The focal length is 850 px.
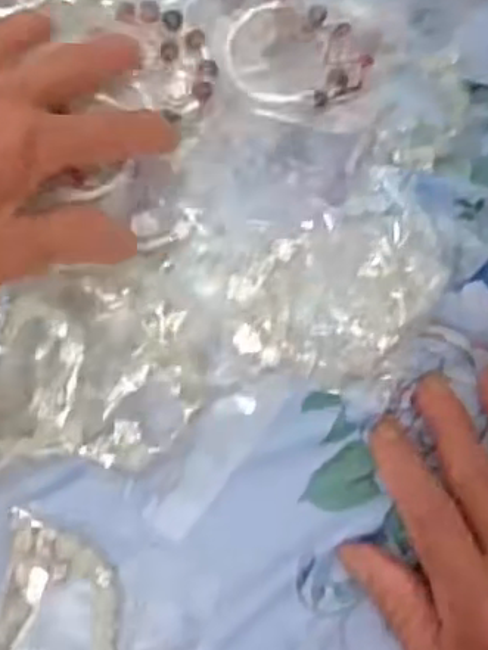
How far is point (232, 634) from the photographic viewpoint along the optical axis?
0.325m

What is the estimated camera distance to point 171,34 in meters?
0.376

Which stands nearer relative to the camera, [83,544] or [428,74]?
[83,544]

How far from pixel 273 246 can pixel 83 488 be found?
123 mm

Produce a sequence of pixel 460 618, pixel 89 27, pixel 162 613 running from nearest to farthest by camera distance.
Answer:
pixel 460 618, pixel 162 613, pixel 89 27

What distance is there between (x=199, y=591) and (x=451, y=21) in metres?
0.287

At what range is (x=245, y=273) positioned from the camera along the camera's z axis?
13.60 inches

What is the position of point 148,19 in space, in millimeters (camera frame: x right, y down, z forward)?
(-43, -138, 376)

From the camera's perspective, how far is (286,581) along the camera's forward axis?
33.0 centimetres

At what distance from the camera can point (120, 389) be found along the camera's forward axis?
324 millimetres

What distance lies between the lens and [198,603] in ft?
1.078

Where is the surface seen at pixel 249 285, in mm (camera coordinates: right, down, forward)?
(2, -16, 343)

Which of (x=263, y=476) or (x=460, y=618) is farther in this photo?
(x=263, y=476)

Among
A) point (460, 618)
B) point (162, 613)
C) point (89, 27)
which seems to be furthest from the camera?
point (89, 27)

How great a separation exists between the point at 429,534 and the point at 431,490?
0.060 feet

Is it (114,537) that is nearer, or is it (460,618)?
(460,618)

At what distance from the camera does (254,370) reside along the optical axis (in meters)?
0.348

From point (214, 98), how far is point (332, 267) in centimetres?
9.7

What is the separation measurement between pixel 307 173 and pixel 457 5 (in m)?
0.127

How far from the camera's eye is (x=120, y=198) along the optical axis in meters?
0.341

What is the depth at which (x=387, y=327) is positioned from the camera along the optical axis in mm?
339

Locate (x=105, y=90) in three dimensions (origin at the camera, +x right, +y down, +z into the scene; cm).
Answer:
(-5.8, -9.8, 34.7)

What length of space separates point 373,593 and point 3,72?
235 millimetres
